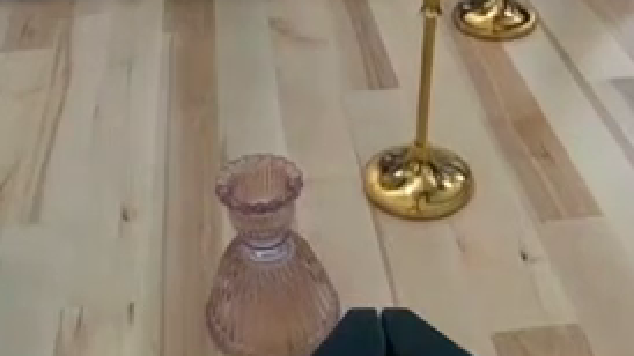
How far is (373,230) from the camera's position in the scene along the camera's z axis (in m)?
0.439

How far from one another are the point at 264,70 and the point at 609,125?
252 millimetres

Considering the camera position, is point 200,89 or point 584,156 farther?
point 200,89

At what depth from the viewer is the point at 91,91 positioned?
1.855ft

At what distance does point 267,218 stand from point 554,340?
0.525ft

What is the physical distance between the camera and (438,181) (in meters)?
0.451

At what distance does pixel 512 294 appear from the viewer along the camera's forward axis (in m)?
0.396

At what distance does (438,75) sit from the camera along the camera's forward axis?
22.18 inches

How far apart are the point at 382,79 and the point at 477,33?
9.8cm

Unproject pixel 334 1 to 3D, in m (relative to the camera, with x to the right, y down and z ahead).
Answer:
(0.015, -0.154, 0.662)

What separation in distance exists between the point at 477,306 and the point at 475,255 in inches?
1.44

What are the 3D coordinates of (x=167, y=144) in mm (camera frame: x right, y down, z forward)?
(-101, -22, 512)

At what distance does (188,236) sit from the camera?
17.31 inches

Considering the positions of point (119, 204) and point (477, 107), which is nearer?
point (119, 204)

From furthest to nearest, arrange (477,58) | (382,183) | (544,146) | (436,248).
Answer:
(477,58)
(544,146)
(382,183)
(436,248)

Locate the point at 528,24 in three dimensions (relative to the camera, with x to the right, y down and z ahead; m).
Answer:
(0.170, -0.123, 0.608)

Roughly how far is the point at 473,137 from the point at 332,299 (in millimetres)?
175

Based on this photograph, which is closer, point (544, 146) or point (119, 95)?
point (544, 146)

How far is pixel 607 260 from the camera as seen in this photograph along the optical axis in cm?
41.2

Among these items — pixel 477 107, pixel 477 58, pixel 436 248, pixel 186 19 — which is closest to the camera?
pixel 436 248

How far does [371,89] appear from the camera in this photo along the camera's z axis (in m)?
0.553

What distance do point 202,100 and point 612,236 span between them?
11.62 inches

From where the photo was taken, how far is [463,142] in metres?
0.499
